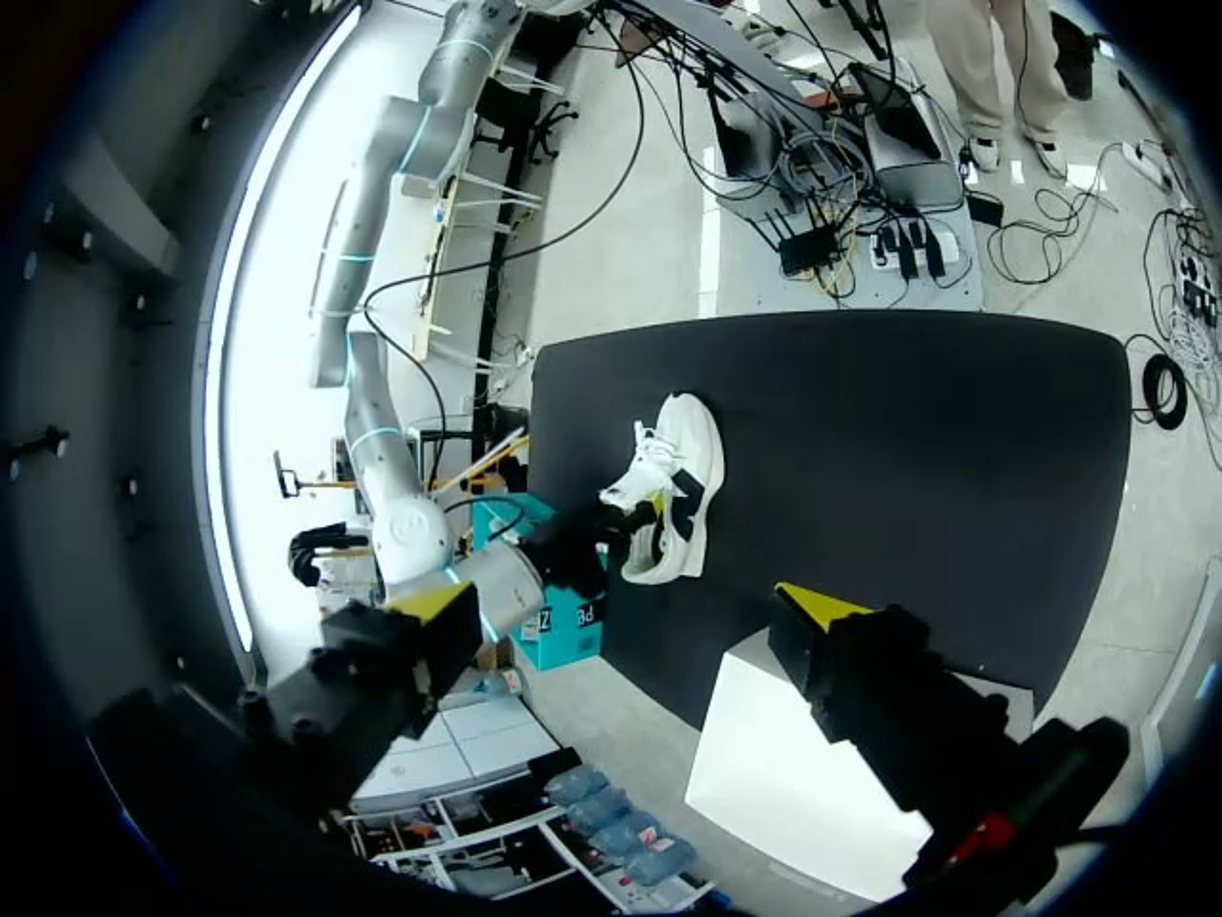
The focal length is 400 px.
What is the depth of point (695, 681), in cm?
60.6
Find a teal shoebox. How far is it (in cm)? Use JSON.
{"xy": [562, 635], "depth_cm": 75.4}
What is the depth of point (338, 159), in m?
2.211
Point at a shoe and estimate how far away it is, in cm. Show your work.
Location: (676, 472)
Edge pixels: (639, 584), (683, 394)
Size in pixels = sqrt((683 - 639)^2 + (584 - 394)^2) = 195 px
Actual size ≈ 28.3 cm
Distance from the camera = focal length * actual size / size in pixels = 400 * 28.3 / 195 = 58.1 cm
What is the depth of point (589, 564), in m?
0.465
